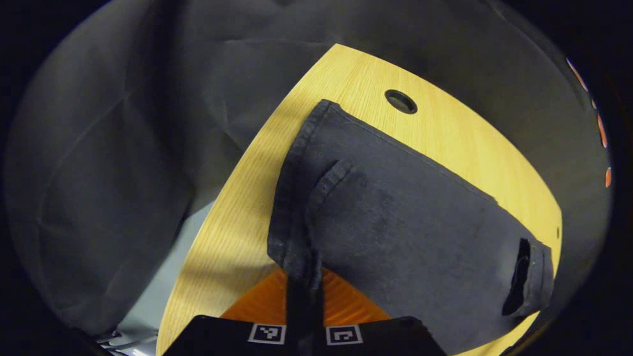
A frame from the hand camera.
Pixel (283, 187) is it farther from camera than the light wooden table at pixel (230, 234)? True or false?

true

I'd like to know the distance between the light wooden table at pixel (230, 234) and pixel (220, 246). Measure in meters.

Close to 0.017 meters.

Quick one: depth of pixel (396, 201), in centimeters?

I'd estimate 22.3 centimeters.

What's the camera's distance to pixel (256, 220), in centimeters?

Roughly 18.2 centimeters.

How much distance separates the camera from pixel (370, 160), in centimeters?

Close to 23.1 centimeters.

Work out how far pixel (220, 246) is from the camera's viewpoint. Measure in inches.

It's roughly 6.4 inches from the lens.

